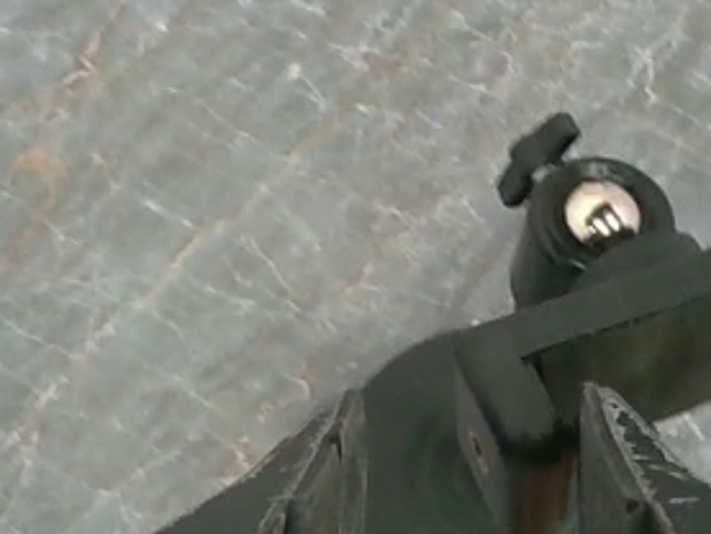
Question: Estimate the camera's range to the stand at (702, 322). Give it in cm. Tell me briefly.
Answer: The depth is 15 cm.

Question: I want the one farther from the camera, the spot at (129, 406) or the spot at (694, 532). Tell me briefly.
Answer: The farther one is the spot at (129, 406).

Question: How long would a straight line from the spot at (129, 406) to the stand at (702, 322) be? Give it in cm. Tell me briefly.
Answer: roughly 24 cm

Question: For the spot at (627, 527) and the spot at (178, 139), whose distance to the camera is larger? Tell me briefly.
Answer: Looks like the spot at (178, 139).

Question: depth from camera for the spot at (607, 80)
Give it in cm. Tell me briefly.
Answer: Close to 41 cm.

Question: Which of these is closer to the viewer: the spot at (632, 460) or the spot at (370, 373)? Tell me briefly.
Answer: Closer: the spot at (632, 460)

Question: Determine the distance from the spot at (607, 80) to the spot at (627, 527). Give it in cm. Tell me briefly.
Answer: 34 cm

